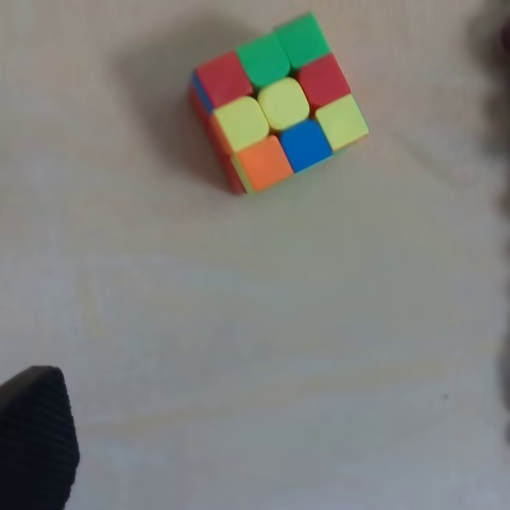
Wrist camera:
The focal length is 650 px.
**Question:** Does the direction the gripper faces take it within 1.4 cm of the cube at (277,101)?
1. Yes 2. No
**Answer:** 2.

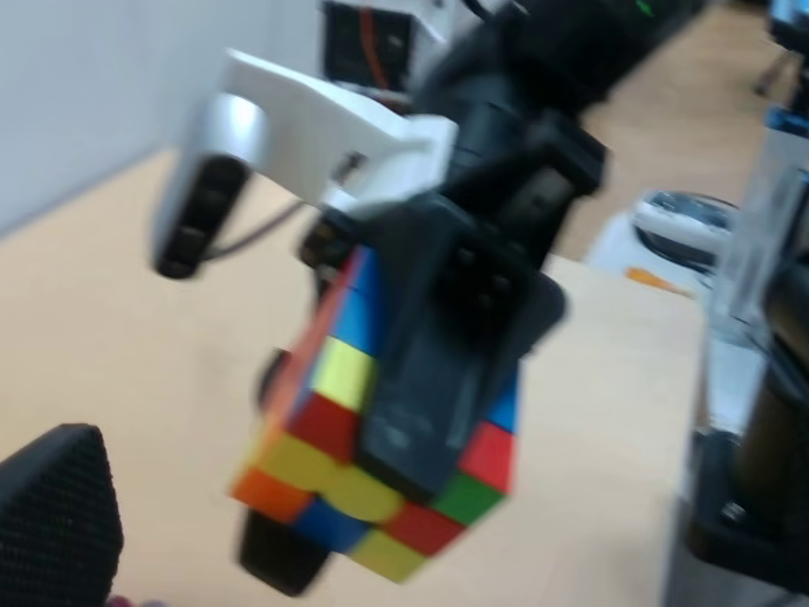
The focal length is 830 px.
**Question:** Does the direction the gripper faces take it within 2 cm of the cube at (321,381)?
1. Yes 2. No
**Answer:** 2.

